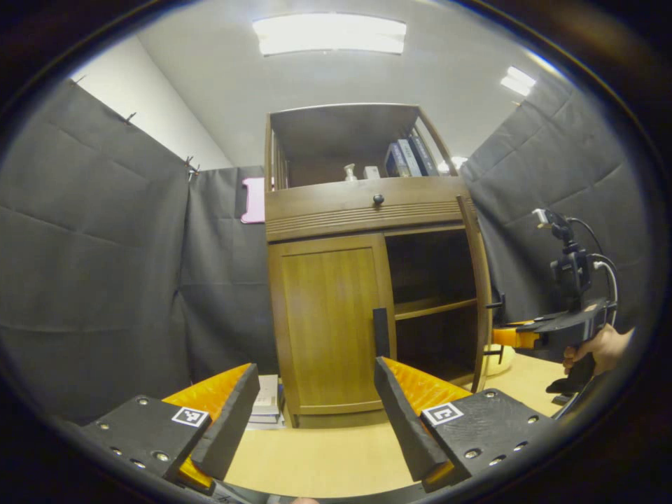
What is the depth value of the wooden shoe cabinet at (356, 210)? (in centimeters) Approx. 56.9 centimeters
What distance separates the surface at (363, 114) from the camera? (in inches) Approx. 28.7 inches
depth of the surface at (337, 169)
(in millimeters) Approx. 974 millimeters
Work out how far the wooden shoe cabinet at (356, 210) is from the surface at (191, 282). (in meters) Approx. 0.982 meters
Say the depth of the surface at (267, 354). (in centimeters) Approx. 104.0 centimeters
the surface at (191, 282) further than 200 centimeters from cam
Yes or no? No
